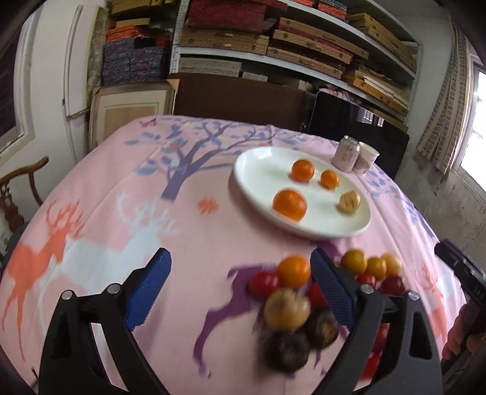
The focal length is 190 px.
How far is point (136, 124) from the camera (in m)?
0.473
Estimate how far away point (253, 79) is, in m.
1.011
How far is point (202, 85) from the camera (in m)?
0.976
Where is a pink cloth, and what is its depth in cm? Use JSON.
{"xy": [159, 184], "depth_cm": 28.1}
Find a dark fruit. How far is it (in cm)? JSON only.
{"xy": [287, 350], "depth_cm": 11.0}
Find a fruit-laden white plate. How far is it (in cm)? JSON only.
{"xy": [262, 169], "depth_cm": 35.1}
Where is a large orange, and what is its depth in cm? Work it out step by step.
Position in the image: (289, 202)
Edge pixels: (275, 194), (305, 213)
Size in the image = sqrt((305 - 275)**2 + (213 - 194)**2) = 36 px
Real size ~ 4.6 cm
Distance = focal length * real size / size in the image = 190 * 4.6 / 36 = 24.3 cm
